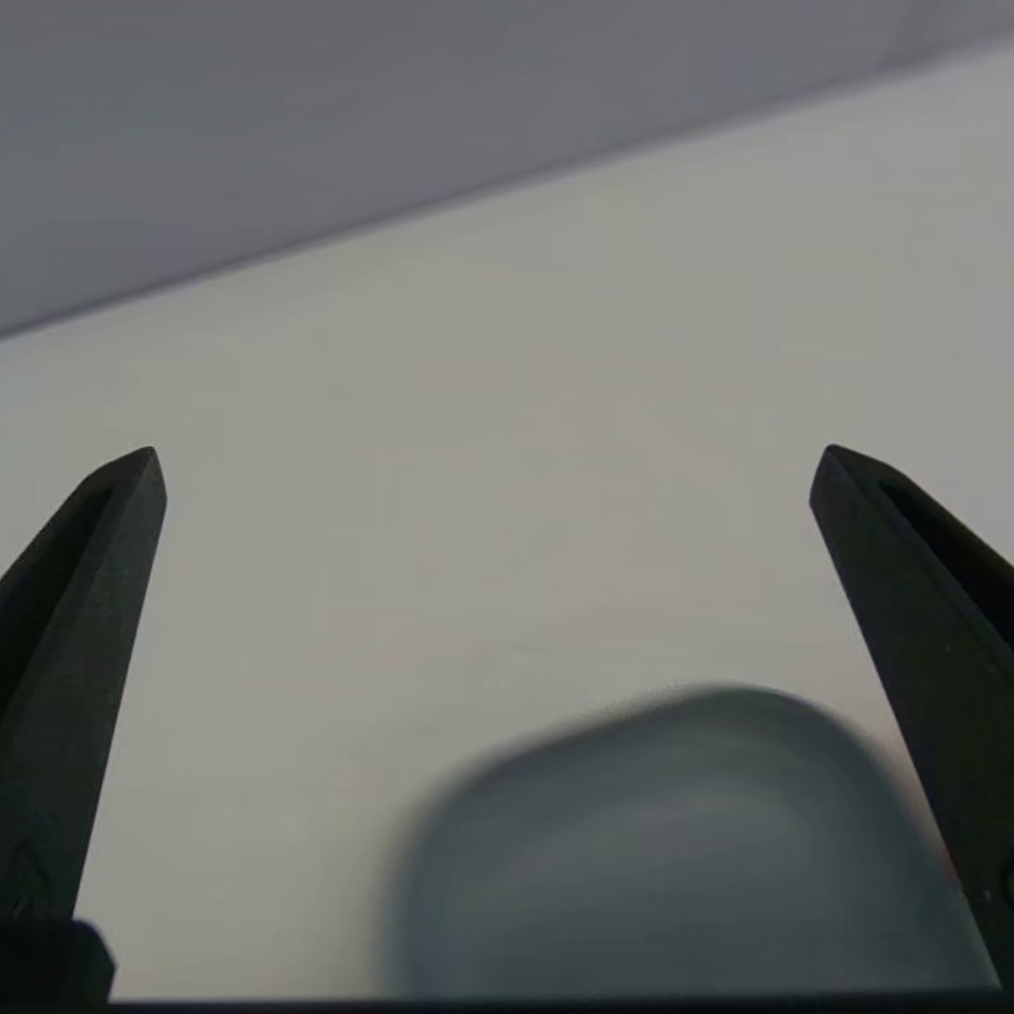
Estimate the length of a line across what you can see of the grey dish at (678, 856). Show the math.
Real span ≈ 13.6 cm
Opposite edges: (413, 847), (924, 840)
Apparent span = √((924 − 413)² + (847 − 840)²) = 511 px
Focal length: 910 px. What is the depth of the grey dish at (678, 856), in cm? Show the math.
Depth = focal length × real span ÷ apparent span = 910 × 13.6 ÷ 511 = 24.2 cm
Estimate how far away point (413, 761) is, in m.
0.265
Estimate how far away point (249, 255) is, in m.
0.336
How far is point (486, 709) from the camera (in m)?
0.268
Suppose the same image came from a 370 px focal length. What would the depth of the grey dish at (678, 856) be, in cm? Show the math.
Depth = focal length × real span ÷ apparent span = 370 × 13.6 ÷ 511 = 9.8 cm
